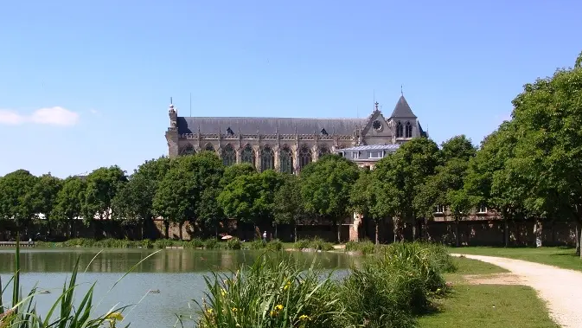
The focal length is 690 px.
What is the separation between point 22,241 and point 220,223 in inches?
807

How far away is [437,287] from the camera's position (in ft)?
52.2

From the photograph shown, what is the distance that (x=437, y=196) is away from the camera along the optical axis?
160 feet

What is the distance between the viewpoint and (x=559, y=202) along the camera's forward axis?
3014 centimetres

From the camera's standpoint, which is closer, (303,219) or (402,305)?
(402,305)

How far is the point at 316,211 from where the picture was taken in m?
67.5

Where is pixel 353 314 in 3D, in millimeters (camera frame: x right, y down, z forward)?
(915, 2212, 10097)

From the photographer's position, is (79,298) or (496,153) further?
(496,153)

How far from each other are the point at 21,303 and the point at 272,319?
400cm

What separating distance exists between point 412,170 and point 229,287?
43685 mm

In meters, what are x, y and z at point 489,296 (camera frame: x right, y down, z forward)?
(4.52, 3.02, 15.72)

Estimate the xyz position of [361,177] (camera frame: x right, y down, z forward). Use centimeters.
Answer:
(620, 123, 6091)

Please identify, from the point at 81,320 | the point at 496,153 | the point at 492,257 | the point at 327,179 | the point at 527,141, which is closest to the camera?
the point at 81,320

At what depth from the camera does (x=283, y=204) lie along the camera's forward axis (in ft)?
221

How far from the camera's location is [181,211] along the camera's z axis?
6794 centimetres

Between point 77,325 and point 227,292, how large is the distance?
3.55m

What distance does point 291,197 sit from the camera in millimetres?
67870

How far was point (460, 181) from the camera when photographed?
49380 mm

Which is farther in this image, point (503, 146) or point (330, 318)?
point (503, 146)

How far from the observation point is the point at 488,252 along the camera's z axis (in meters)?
39.3

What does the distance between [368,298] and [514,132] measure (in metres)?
24.4

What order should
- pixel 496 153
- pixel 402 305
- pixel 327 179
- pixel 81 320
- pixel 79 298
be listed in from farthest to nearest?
pixel 327 179, pixel 496 153, pixel 79 298, pixel 402 305, pixel 81 320

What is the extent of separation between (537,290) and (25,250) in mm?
47580
